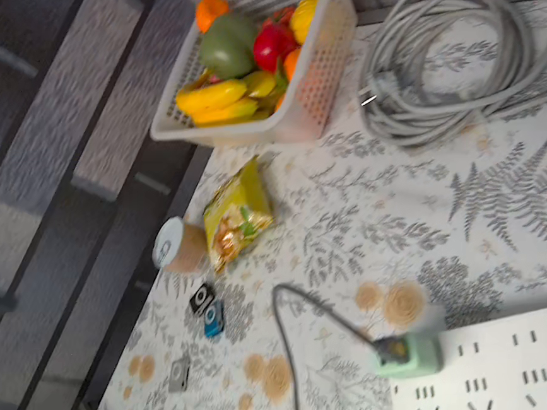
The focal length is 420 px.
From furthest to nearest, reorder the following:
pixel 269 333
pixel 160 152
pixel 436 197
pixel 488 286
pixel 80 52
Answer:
pixel 160 152 > pixel 80 52 > pixel 269 333 > pixel 436 197 > pixel 488 286

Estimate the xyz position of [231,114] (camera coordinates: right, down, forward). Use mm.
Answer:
(-59, -124, 628)

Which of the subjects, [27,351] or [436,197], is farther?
[27,351]

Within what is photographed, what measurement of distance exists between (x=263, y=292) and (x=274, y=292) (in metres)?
0.021

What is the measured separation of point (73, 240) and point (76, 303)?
0.105 m

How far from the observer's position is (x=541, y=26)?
1.368 ft

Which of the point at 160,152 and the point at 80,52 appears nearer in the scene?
the point at 80,52

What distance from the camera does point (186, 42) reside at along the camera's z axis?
0.776m

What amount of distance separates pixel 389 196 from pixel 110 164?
49.1 centimetres

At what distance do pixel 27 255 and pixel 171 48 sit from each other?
1.323ft

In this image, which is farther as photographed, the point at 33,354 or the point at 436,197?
the point at 33,354

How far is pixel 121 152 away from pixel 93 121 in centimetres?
6.5

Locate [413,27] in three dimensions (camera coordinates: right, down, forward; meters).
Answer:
(0.174, -0.204, 0.518)

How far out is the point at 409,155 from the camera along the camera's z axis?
1.551 feet

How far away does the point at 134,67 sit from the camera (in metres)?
0.736

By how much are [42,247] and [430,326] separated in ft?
1.974

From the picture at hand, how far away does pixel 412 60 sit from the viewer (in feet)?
1.666

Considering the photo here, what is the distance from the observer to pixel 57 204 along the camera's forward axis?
2.286ft

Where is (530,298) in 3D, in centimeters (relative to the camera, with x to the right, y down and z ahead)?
(21.1, 7.2, 33.8)

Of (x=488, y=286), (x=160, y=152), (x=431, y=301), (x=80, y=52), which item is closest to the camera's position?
(x=488, y=286)

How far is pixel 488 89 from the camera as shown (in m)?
0.401

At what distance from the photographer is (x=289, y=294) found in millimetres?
523

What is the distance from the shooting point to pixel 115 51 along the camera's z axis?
2.345 feet
